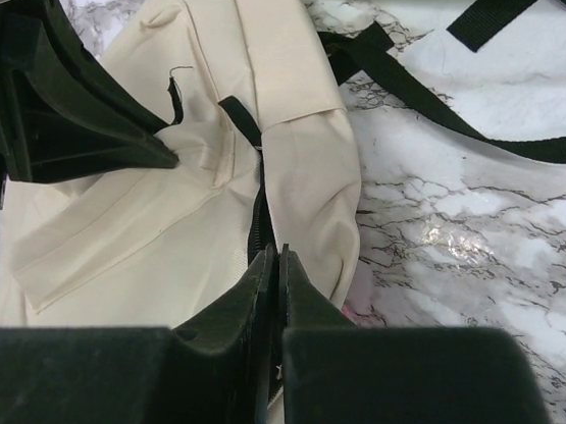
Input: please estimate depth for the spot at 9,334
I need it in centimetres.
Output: Roughly 3.6 centimetres.
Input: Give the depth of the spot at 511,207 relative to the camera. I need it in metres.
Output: Somewhere near 0.201 metres.
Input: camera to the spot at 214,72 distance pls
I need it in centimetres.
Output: I'd estimate 26.5 centimetres.
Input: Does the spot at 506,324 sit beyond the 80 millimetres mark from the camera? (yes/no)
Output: yes
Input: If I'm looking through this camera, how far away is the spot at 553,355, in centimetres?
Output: Roughly 17.9 centimetres.
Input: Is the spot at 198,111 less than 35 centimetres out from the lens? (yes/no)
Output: yes
